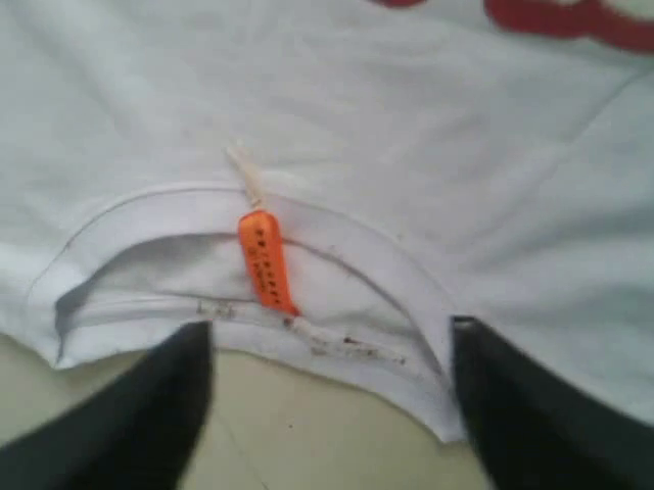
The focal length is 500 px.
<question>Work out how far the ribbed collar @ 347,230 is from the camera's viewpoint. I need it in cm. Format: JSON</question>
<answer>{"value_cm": 20.4}</answer>
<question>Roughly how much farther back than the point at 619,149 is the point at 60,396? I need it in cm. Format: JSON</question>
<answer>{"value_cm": 5.2}</answer>
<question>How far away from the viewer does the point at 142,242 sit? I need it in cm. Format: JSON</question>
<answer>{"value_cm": 21.2}</answer>
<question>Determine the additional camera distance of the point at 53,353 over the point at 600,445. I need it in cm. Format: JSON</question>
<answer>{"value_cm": 16.4}</answer>
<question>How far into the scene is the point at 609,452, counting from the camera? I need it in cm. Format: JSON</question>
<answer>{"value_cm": 6.5}</answer>
